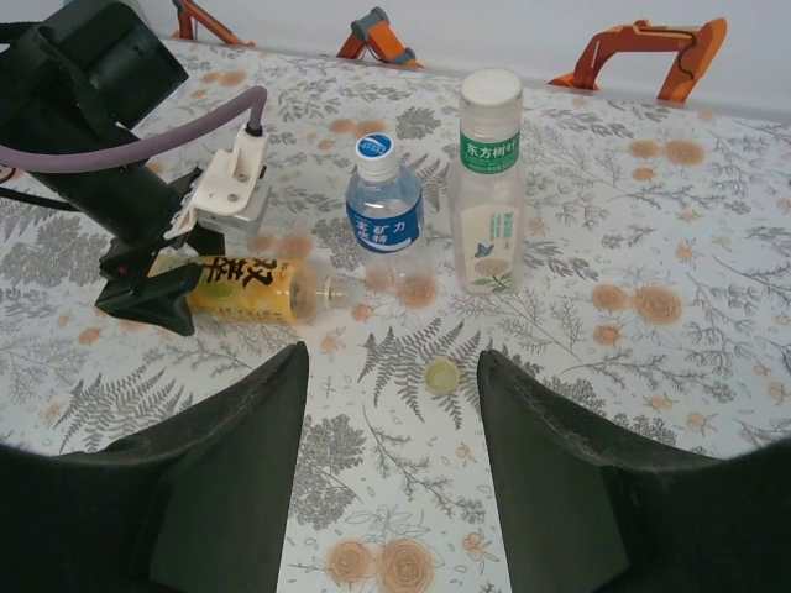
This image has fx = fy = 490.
the pale yellowish bottle cap at (440, 373) lateral offset from jaws:
4 cm to the right
the yellow-labelled bottle at (270, 290) approach depth from fingertips:
20 cm
L/R of the yellow-labelled bottle at (270, 290) w.r.t. gripper:
Left
the pale yellowish bottle cap at (440, 373) depth estimate:
41 cm
